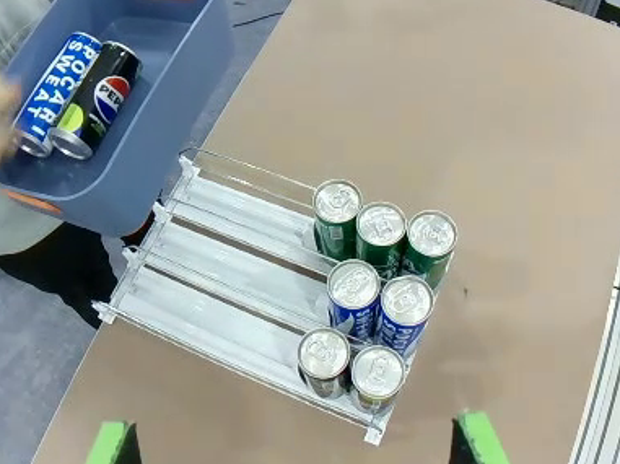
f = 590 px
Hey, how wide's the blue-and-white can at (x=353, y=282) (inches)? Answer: About 1.8 inches.
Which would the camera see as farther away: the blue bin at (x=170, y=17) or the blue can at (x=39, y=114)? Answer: The blue bin.
